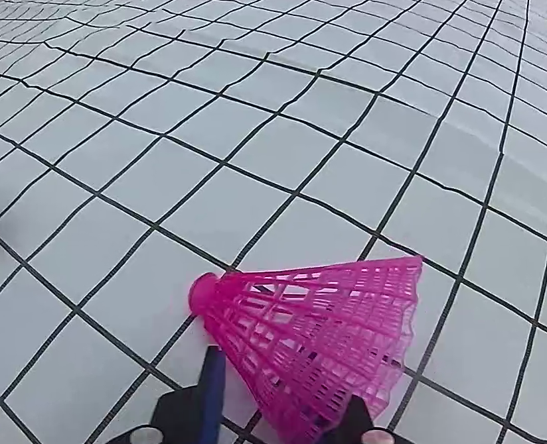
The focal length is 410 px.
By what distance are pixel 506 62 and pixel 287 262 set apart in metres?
0.280

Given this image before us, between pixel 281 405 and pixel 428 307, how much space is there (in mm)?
68

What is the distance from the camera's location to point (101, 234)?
15.9cm

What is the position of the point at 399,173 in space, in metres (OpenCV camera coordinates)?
(0.059, -0.023, 0.185)

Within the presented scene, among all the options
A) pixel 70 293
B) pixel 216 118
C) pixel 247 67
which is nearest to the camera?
pixel 70 293

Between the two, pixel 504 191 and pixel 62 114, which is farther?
pixel 62 114

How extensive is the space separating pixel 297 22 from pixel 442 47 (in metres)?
0.117

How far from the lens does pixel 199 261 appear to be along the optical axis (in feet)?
0.497

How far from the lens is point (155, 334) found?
0.431ft

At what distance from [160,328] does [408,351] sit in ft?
0.281

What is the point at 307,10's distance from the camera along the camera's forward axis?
0.318m

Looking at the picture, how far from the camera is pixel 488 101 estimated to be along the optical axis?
0.237 metres

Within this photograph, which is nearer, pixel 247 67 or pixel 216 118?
pixel 216 118

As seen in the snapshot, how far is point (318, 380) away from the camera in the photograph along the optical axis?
101mm

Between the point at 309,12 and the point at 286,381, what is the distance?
12.10 inches

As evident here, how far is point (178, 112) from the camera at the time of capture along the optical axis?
21.4 centimetres

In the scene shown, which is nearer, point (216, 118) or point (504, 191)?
point (504, 191)

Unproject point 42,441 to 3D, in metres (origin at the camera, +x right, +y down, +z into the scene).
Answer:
(-0.077, 0.070, 0.104)

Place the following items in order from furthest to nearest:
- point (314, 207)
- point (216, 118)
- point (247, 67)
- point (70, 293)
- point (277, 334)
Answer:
1. point (247, 67)
2. point (216, 118)
3. point (314, 207)
4. point (70, 293)
5. point (277, 334)

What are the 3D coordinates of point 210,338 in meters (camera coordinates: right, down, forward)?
(-0.021, 0.039, 0.131)

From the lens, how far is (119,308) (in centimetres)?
13.8

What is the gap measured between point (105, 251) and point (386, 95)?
17.7 centimetres

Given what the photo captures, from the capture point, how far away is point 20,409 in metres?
0.110
